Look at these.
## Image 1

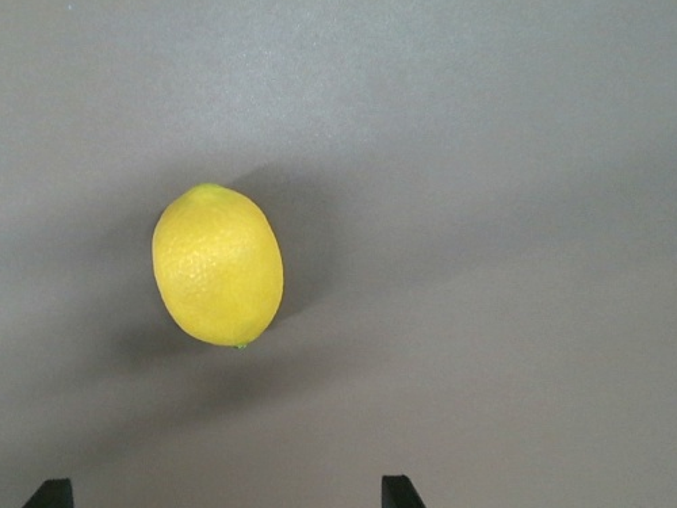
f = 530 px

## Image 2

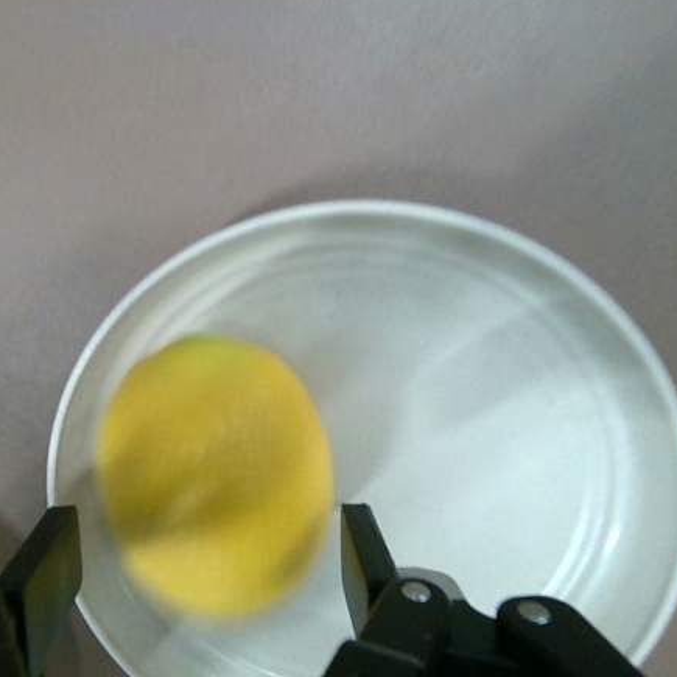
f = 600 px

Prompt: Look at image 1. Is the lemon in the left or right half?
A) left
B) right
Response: A

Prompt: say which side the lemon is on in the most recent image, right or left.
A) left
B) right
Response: A

